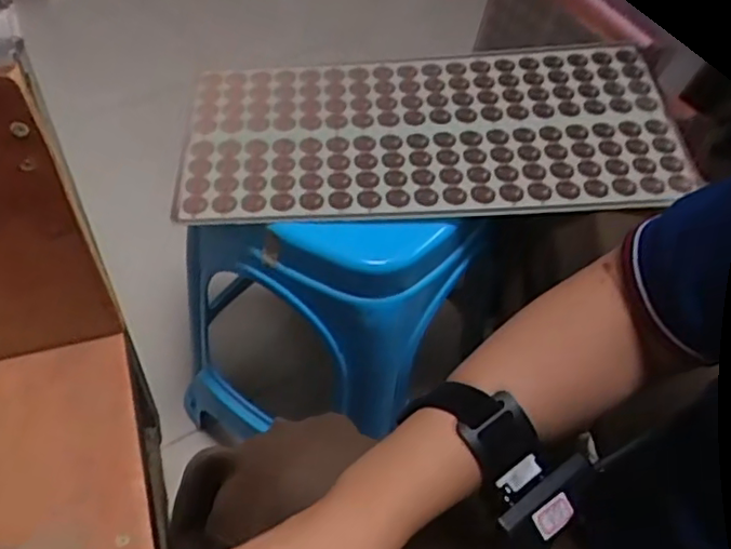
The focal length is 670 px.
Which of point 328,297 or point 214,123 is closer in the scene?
point 328,297

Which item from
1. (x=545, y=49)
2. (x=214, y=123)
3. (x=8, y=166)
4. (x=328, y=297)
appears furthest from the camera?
(x=545, y=49)

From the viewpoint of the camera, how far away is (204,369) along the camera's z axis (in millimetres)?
854

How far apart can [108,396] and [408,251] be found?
0.289 m

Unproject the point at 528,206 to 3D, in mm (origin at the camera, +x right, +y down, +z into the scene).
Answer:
(155, -64, 641)

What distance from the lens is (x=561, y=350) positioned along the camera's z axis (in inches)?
15.05

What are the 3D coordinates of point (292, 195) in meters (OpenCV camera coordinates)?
(-0.070, -0.076, 0.641)

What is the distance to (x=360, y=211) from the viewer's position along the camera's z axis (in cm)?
63.7

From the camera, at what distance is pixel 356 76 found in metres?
0.758

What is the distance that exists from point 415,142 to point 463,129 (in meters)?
0.055

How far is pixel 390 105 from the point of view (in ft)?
2.419

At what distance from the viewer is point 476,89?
2.466 feet

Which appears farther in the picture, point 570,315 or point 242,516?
point 242,516

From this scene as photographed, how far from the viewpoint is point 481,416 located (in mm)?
352

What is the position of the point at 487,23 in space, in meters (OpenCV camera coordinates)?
(0.176, -0.364, 0.974)

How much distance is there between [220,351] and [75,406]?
22.38 inches

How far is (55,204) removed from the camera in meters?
0.465

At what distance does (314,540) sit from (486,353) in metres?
0.145

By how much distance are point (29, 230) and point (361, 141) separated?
0.340 metres

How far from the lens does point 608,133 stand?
69.9 cm

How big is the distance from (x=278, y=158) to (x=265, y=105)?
100 millimetres

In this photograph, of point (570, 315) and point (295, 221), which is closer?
point (570, 315)

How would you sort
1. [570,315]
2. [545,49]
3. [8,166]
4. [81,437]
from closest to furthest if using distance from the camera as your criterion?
1. [570,315]
2. [8,166]
3. [81,437]
4. [545,49]
